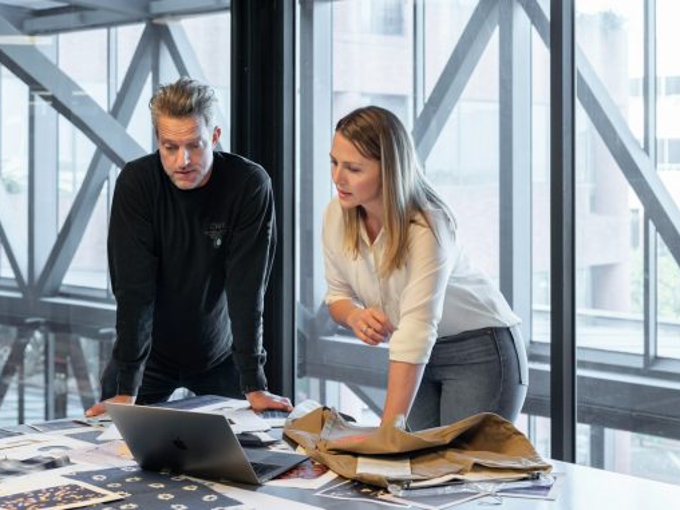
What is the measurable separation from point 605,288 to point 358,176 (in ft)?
5.57

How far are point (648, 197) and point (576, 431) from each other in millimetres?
845

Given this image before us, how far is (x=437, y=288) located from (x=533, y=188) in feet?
5.77

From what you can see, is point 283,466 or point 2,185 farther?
point 2,185

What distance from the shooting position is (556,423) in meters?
3.77

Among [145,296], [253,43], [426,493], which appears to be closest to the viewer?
[426,493]

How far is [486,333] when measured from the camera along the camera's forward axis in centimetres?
294

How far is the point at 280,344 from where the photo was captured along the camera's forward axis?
4761 millimetres

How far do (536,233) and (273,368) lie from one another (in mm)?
1214

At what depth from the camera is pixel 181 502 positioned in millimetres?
2011

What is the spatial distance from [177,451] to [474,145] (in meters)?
2.56

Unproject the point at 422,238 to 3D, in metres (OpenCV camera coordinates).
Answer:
(0.18, -0.04, 2.63)

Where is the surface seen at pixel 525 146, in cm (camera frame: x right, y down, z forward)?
(68, -40, 428)

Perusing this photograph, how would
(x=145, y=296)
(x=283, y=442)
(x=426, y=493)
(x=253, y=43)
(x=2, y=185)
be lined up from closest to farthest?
(x=426, y=493) → (x=283, y=442) → (x=145, y=296) → (x=2, y=185) → (x=253, y=43)

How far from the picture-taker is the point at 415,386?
2590 mm

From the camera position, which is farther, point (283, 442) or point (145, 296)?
point (145, 296)

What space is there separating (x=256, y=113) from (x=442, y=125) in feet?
2.49

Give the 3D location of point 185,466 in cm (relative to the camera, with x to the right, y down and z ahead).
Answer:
(-29, 40, 221)

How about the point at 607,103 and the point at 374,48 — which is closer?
the point at 607,103

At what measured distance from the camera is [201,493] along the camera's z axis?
6.82 feet

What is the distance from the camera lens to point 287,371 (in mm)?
4773

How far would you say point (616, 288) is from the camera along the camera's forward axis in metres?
4.08

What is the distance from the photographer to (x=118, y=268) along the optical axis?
9.95 feet
